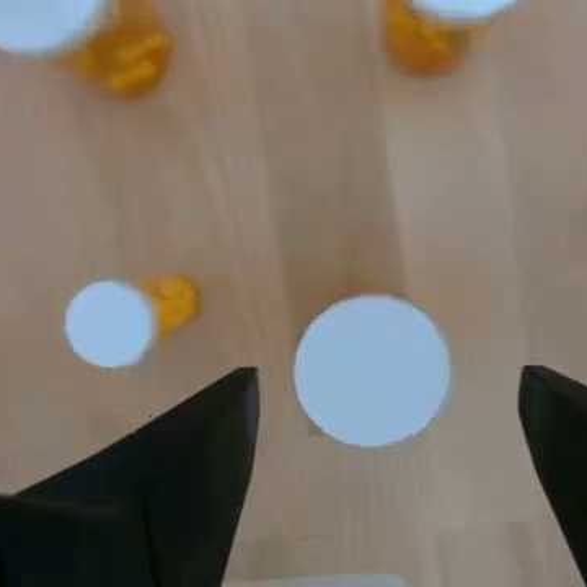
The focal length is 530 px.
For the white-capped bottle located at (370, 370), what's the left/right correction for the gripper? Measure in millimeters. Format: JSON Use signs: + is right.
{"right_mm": -1}
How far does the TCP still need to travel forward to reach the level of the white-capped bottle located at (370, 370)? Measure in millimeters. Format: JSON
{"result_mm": 37}
